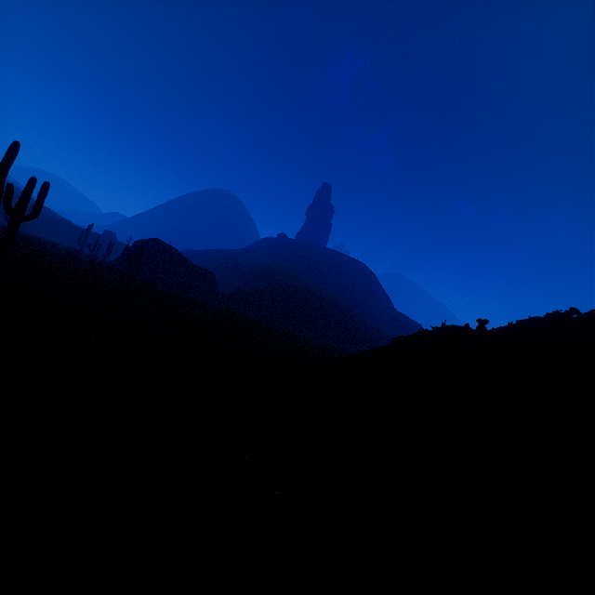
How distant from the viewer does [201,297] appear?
33062 mm

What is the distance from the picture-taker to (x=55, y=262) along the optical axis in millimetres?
15312

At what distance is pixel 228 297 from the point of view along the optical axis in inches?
1368

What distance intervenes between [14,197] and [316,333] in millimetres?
75908

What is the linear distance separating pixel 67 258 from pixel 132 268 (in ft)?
14.3

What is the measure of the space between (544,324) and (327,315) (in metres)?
30.4

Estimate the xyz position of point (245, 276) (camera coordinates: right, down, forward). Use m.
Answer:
(-9.63, -3.90, 55.50)

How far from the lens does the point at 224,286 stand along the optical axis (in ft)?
182

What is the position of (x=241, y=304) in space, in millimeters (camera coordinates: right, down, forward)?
(-6440, 798, 34062)

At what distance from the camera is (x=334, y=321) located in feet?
134

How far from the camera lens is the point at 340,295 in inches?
2493

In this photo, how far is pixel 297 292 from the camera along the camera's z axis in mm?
42594

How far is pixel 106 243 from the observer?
67.2 metres

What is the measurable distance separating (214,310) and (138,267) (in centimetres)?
846

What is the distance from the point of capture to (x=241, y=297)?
118ft

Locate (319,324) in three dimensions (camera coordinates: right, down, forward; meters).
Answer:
(2.73, 3.43, 37.22)
